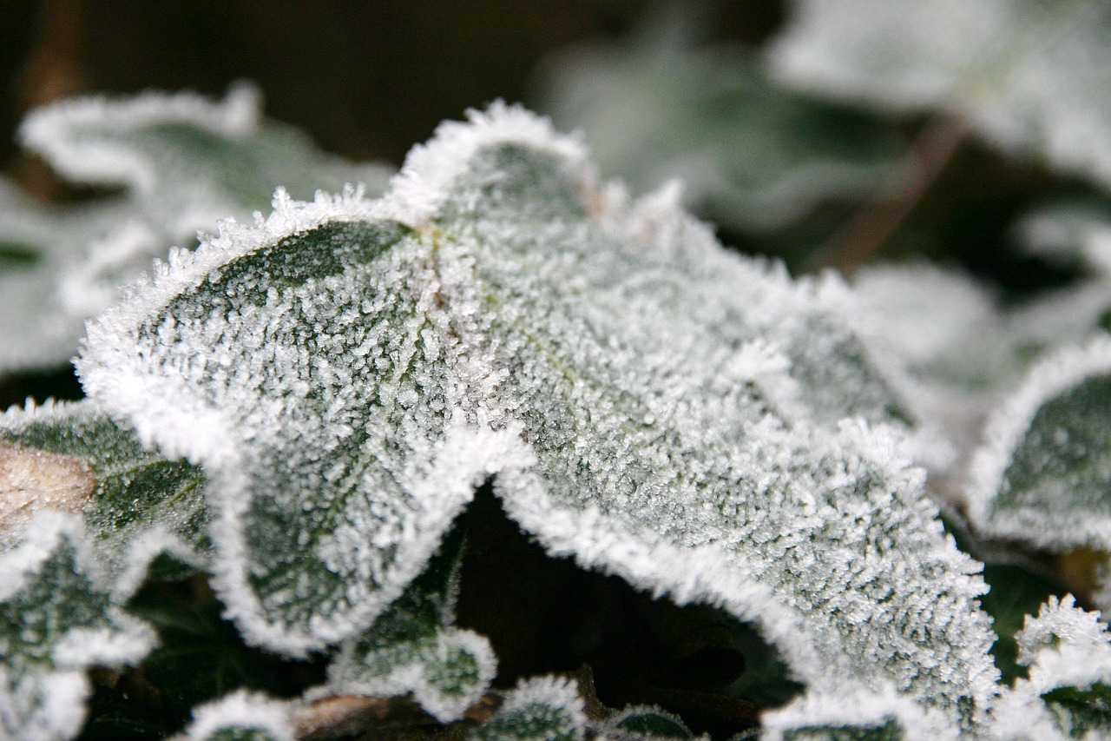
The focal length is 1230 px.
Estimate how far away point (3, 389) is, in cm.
8.1
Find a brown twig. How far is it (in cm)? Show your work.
Pixel: (896, 204)
Edges: (833, 267), (963, 122)
Apparent size = sqrt((963 - 833)^2 + (267 - 122)^2) = 195 px
Physical size: about 1.8 cm
Distance from the camera = focal length * physical size / apparent size = 1230 * 1.8 / 195 = 11.4 cm
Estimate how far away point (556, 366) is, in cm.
6.4
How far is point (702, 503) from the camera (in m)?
0.062
